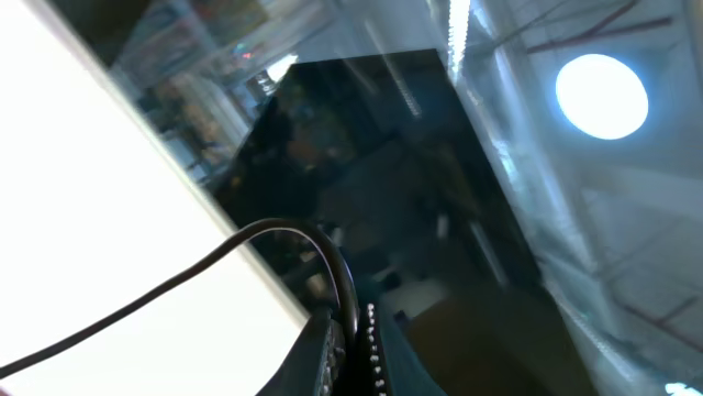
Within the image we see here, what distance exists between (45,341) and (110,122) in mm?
329

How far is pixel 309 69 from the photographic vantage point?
642 mm

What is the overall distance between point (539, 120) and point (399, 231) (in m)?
0.634

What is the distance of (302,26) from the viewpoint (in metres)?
0.624

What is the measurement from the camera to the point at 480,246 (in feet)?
2.589

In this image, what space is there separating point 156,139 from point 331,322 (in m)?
0.497

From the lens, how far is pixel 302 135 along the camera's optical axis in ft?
2.168

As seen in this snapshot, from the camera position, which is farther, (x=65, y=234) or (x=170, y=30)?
(x=170, y=30)

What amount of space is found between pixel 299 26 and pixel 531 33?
0.719 meters

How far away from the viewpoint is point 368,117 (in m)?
0.690

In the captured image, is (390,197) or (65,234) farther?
(390,197)

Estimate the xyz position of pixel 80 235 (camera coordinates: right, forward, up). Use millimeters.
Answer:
(-374, 483, -51)

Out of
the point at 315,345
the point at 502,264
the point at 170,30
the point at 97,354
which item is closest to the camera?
the point at 315,345

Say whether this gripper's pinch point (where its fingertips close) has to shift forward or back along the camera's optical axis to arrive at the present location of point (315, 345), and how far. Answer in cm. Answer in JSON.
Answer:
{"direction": "back", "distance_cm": 2.5}

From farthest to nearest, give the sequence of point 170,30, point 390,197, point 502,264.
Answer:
point 502,264 → point 390,197 → point 170,30

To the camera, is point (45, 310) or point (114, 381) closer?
point (45, 310)

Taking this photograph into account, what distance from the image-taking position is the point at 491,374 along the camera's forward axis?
0.861 metres

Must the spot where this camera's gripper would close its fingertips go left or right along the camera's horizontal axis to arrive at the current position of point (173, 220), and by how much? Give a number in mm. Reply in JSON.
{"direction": "left", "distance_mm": 258}

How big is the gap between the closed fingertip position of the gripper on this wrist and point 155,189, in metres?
0.486

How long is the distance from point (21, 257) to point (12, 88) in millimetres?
219

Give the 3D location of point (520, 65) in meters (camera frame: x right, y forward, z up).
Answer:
(0.473, 1.012, 0.379)

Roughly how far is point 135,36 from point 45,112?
0.624 feet

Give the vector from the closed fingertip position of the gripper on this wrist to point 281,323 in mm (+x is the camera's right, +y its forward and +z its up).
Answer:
(-118, 489, -172)

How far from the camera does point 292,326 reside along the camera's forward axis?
0.591m

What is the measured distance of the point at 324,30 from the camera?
63.6 centimetres

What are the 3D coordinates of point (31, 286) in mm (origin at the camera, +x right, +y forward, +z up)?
(-441, 483, -120)

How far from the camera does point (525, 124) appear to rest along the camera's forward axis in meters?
1.075
